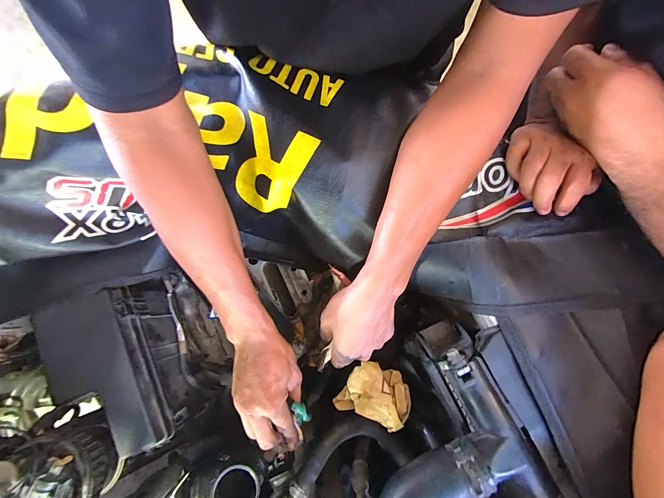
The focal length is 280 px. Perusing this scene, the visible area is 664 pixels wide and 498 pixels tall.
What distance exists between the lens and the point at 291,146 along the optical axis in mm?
317

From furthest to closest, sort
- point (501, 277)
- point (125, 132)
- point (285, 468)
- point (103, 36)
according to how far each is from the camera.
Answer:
point (285, 468)
point (501, 277)
point (125, 132)
point (103, 36)

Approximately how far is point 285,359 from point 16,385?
458 mm

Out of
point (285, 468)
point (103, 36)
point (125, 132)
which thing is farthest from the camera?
point (285, 468)

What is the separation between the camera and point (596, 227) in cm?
34.4

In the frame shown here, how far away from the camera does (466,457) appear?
285 mm

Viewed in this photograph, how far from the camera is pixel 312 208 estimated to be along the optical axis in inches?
13.47

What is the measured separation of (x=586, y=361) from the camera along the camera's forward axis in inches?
12.31

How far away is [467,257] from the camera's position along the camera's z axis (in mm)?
325

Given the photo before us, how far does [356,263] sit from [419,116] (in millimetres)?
183

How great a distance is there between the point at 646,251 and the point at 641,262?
1.6 cm

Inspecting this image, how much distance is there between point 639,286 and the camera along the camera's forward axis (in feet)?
1.080

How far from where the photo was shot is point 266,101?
317mm

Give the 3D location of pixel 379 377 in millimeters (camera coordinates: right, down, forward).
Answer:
(63, 172, 378)

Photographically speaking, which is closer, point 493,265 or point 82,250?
point 493,265

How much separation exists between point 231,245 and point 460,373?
11.61 inches

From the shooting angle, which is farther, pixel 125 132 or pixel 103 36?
pixel 125 132

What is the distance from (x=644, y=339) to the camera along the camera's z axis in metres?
0.322

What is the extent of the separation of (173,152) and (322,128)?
156 mm

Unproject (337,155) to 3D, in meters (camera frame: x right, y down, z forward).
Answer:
(0.006, -0.105, 0.319)

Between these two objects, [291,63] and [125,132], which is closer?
[125,132]

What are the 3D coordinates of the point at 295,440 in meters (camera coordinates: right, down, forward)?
(-0.049, 0.259, 0.383)

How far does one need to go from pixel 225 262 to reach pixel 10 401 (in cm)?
47.0
